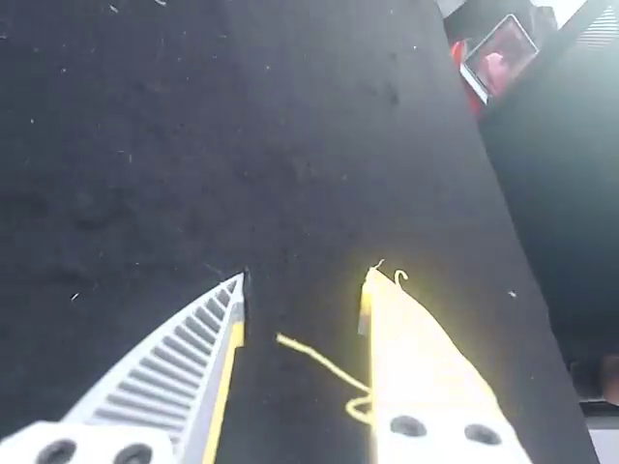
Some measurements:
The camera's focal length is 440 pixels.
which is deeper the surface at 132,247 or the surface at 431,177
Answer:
the surface at 431,177
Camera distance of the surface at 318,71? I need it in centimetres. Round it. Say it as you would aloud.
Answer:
thirty-one centimetres
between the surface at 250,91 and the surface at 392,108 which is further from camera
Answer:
the surface at 392,108
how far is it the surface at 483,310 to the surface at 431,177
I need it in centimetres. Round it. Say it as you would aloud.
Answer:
eleven centimetres
